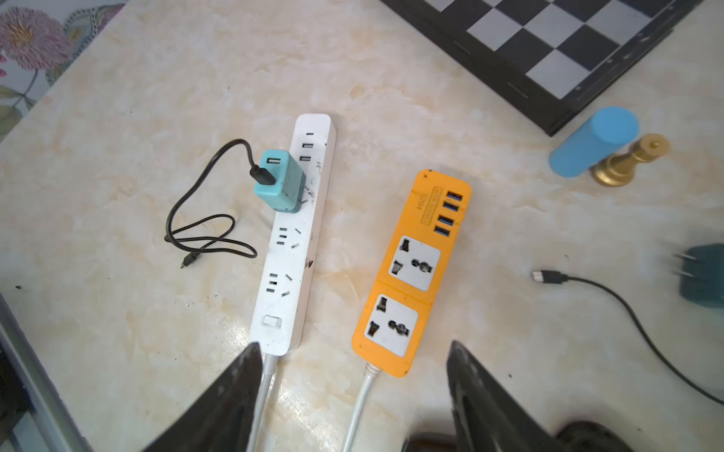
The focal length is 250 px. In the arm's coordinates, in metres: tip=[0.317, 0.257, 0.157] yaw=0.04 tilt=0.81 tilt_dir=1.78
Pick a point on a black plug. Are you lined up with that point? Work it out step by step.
Black plug: pixel (260, 173)
Going straight down, the gripper lands at: (379, 334)
Offset right in the picture: about -0.086 m
Offset up in the picture: about 0.111 m
Picture right, in the arm's axes = (cos(yaw), sin(yaw)) = (cos(0.04), sin(0.04)) = (0.999, 0.040)
Picture up, in the arm's axes = (-sin(yaw), cos(yaw)) = (-0.040, 0.999)
Move = offset right * picture right + offset up * picture up = -0.086 * (0.999, 0.040) + 0.111 * (-0.040, 0.999) = (-0.090, 0.107) m
New position = tip + move = (0.317, 0.257) + (-0.090, 0.107) = (0.227, 0.364) m
Distance to move = sqrt((-0.090)^2 + 0.107^2) = 0.140 m
Lined up (within 0.02 m)? 0.140 >= 0.02, so no
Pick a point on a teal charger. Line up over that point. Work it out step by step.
Teal charger: pixel (280, 195)
Going straight down, the gripper lands at: (379, 334)
Offset right in the picture: about -0.076 m
Offset up in the picture: about 0.100 m
Picture right, in the arm's axes = (cos(yaw), sin(yaw)) = (cos(0.04), sin(0.04)) = (0.999, 0.040)
Picture up, in the arm's axes = (-sin(yaw), cos(yaw)) = (-0.040, 0.999)
Move = offset right * picture right + offset up * picture up = -0.076 * (0.999, 0.040) + 0.100 * (-0.040, 0.999) = (-0.080, 0.097) m
New position = tip + move = (0.317, 0.257) + (-0.080, 0.097) = (0.237, 0.354) m
Distance to move = sqrt((-0.080)^2 + 0.097^2) = 0.126 m
Lined up to begin with (within 0.02 m)? 0.126 >= 0.02, so no
